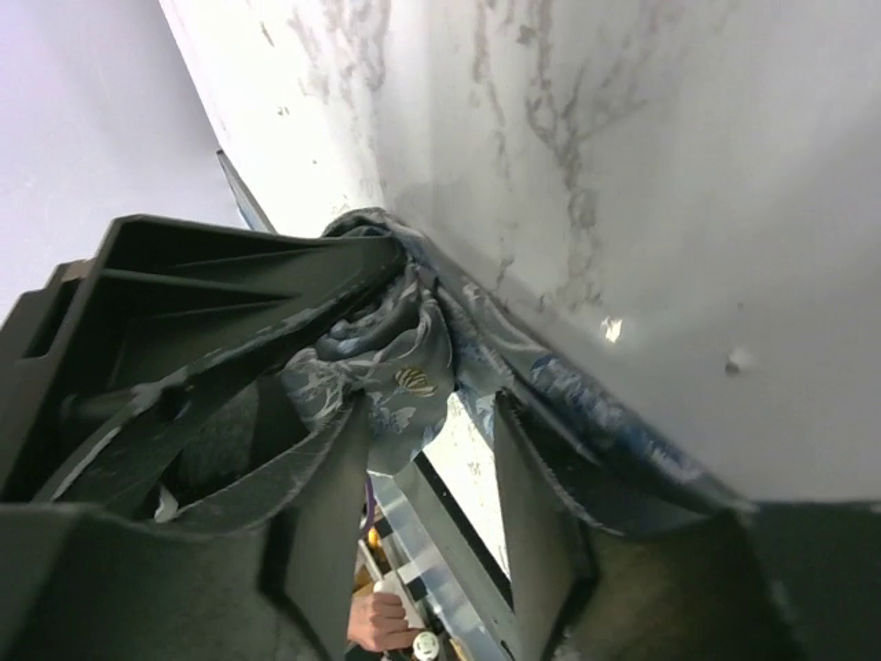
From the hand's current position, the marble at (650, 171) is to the right.
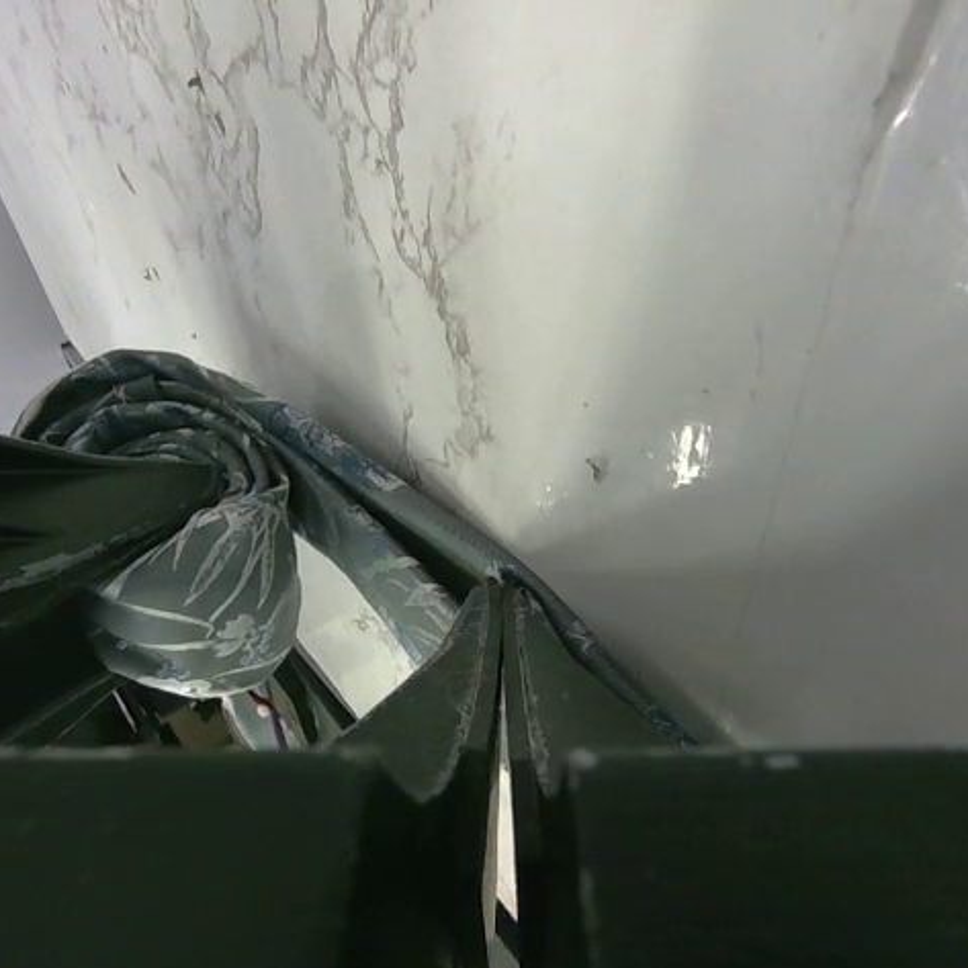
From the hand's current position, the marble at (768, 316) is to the right.
